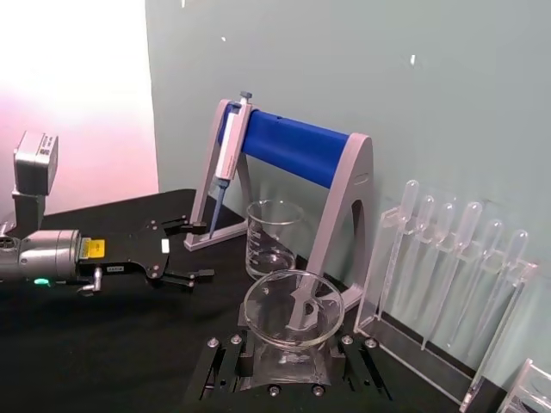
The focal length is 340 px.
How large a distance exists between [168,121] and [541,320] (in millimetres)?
941

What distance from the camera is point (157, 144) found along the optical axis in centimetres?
108.8

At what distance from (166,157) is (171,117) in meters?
0.147

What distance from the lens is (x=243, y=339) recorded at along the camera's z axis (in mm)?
148

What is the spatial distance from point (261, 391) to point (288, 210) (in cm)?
47.3

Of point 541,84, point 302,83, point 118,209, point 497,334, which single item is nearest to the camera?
point 541,84

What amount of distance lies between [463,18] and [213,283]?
0.482m

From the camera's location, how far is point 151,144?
109.8cm

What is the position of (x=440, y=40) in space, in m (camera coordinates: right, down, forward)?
(0.190, -0.190, 0.382)

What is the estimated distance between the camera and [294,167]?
1.510 feet

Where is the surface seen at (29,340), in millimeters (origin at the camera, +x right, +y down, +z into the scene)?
(-304, 167, 419)

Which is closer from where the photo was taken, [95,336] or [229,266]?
[95,336]

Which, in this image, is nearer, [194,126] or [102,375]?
[102,375]

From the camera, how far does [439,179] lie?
41.6cm

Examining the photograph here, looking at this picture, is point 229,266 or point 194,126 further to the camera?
point 194,126

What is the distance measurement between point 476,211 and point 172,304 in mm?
410

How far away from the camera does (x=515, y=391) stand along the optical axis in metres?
0.368

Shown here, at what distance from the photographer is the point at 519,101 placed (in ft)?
1.104

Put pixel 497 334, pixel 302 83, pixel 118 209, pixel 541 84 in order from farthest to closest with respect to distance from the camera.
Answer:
pixel 118 209 > pixel 302 83 > pixel 497 334 > pixel 541 84

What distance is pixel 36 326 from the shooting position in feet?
1.444

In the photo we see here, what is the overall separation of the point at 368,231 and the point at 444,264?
10.3cm

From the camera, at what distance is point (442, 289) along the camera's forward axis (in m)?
0.439

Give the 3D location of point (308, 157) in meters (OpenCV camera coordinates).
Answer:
(0.046, -0.065, 0.443)
